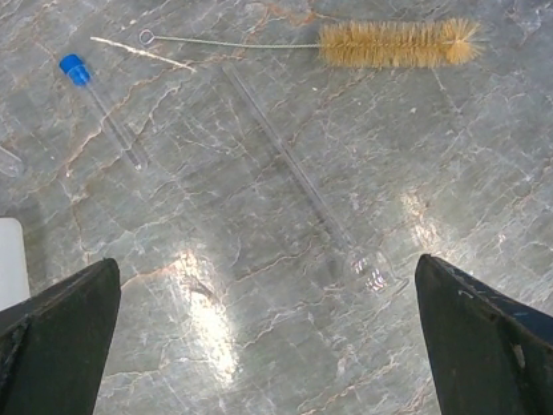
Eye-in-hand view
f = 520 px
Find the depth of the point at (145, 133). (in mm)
325 millimeters.
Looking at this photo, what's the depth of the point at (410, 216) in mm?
325 millimeters.
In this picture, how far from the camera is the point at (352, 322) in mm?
324 millimeters.
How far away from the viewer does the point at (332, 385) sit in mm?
323 millimeters.
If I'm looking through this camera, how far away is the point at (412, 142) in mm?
325 millimeters.
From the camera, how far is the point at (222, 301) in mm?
324 millimeters.
